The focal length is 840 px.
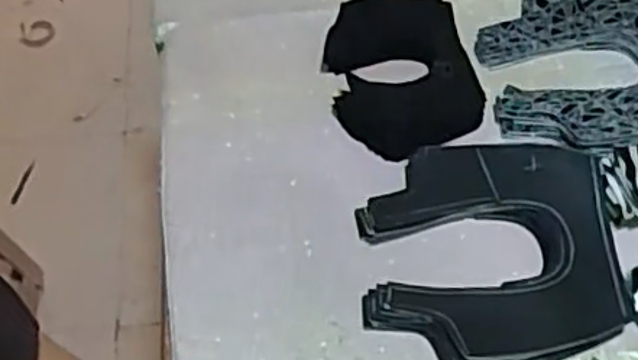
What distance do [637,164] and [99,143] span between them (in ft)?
3.845

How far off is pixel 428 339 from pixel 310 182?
16.6 centimetres

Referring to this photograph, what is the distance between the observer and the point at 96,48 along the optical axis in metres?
1.710

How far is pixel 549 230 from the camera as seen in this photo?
2.121 feet

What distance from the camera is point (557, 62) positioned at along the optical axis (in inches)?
30.04

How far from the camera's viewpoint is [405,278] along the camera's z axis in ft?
2.084

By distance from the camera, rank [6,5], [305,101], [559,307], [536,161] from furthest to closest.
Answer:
[6,5] > [305,101] > [536,161] > [559,307]

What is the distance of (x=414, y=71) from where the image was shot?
73.9 centimetres

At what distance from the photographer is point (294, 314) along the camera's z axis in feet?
2.054

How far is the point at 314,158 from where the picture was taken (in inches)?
27.93

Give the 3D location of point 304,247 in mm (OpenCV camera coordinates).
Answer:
(-11, 53, 656)

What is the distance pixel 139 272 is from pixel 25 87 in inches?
20.03

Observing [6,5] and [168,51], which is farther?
[6,5]

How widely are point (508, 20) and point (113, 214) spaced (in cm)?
94.0

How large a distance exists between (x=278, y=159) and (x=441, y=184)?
0.456 ft

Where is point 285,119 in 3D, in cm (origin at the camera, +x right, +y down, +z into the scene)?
(-2.9, -5.3, 73.3)

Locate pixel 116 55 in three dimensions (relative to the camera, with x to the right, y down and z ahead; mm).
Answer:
(-403, -249, 1701)

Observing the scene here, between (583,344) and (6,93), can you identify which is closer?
(583,344)

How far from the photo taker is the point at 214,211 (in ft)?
2.196

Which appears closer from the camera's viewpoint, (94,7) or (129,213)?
(129,213)

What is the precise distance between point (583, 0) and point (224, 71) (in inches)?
13.22

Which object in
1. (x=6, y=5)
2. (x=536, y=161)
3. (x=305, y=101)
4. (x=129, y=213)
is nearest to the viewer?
(x=536, y=161)

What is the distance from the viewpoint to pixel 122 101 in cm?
165.4
